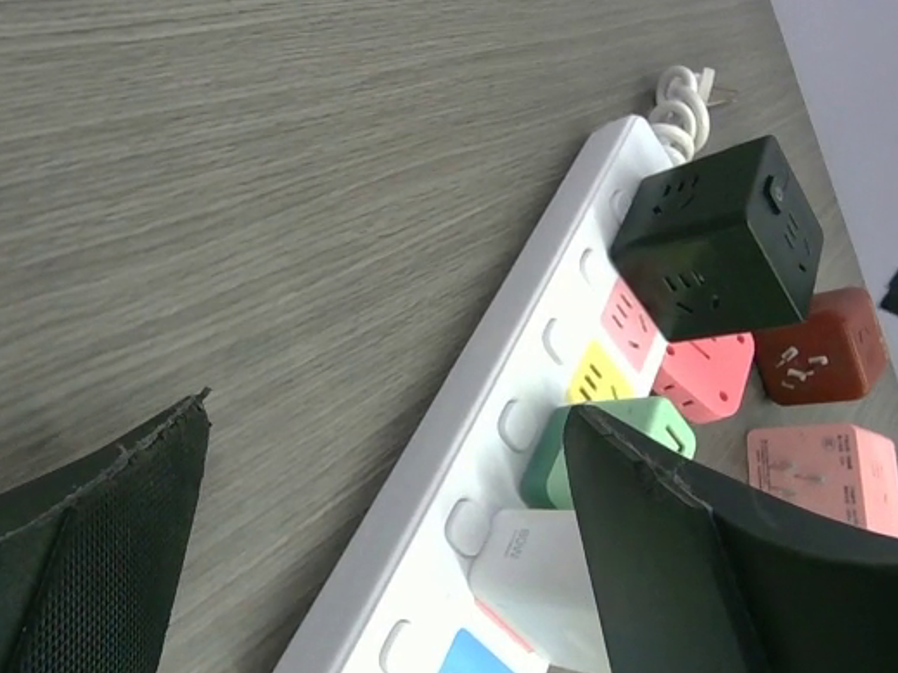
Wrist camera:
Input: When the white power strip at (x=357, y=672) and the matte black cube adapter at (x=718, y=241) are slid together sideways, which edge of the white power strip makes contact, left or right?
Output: Right
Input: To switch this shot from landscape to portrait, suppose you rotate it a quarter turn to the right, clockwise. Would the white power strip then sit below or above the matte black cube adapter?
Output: Above
